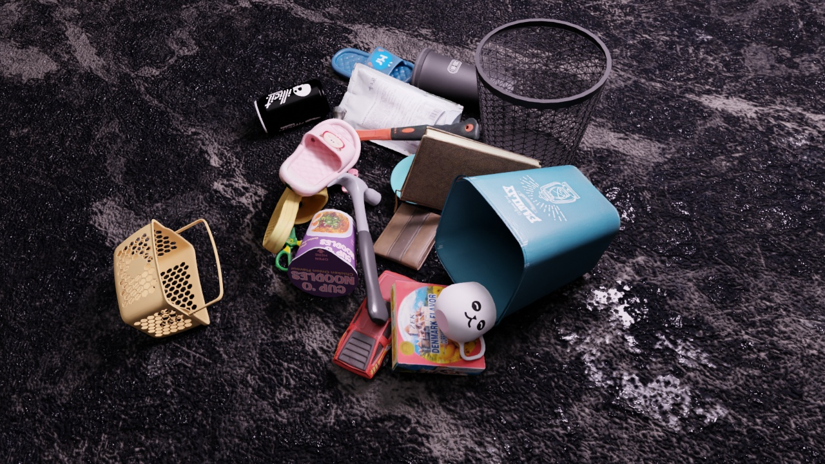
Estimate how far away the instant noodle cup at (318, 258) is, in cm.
104.4
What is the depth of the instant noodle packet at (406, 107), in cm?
122.7
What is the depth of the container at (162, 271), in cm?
104.7
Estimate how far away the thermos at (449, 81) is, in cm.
123.5
